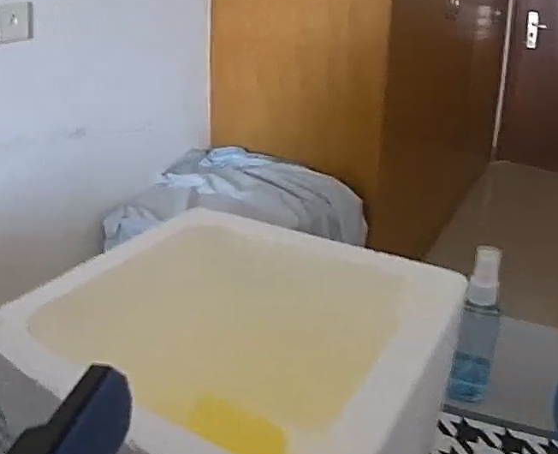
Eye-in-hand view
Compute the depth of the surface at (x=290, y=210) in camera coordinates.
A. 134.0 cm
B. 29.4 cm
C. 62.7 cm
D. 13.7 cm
A

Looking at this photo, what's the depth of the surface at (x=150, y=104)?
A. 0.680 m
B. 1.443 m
B

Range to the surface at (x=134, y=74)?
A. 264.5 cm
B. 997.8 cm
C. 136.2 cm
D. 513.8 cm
C

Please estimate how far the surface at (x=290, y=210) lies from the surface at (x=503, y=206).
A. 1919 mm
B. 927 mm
A

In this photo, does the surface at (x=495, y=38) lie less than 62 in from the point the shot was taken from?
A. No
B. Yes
A

